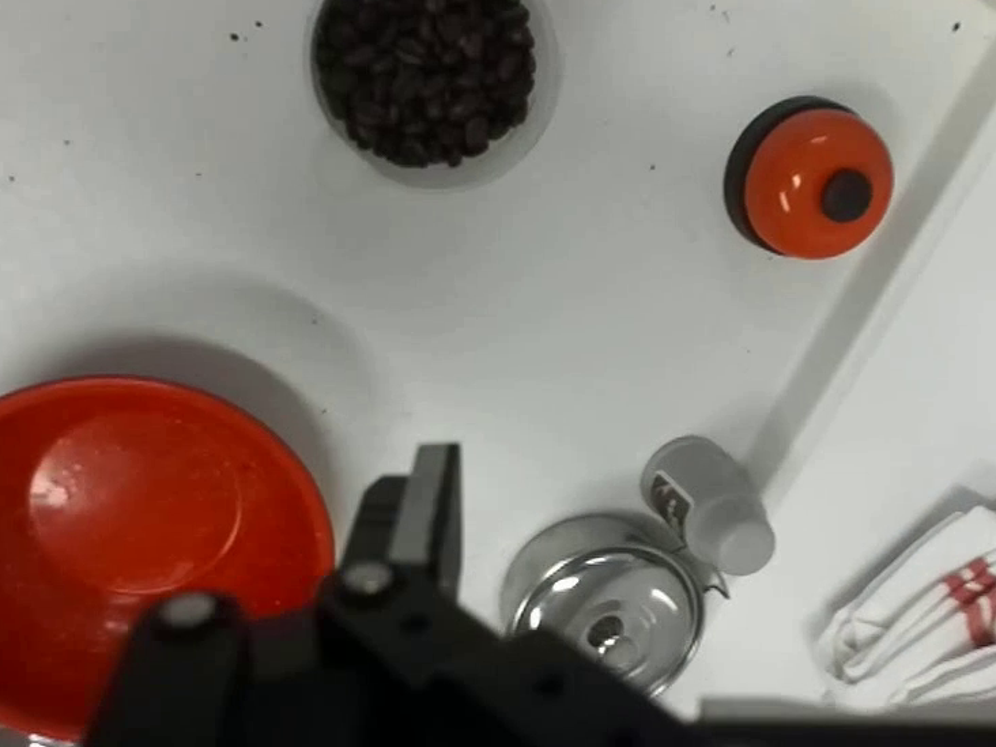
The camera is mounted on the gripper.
Q: Turn the image upside down: which of the cup or the grey shaker would now appear higher?
A: the grey shaker
Q: If you listed the objects in the order a Hebrew reader scans a line, which comes last, the cup or the grey shaker?
A: the cup
Q: Reading the photo row by row from the top, which of the orange bell or the grey shaker would you reach first?
A: the orange bell
Q: Suppose the cup stays put and the grey shaker is blown away from it. Would the grey shaker drift to the right in the photo?
A: yes
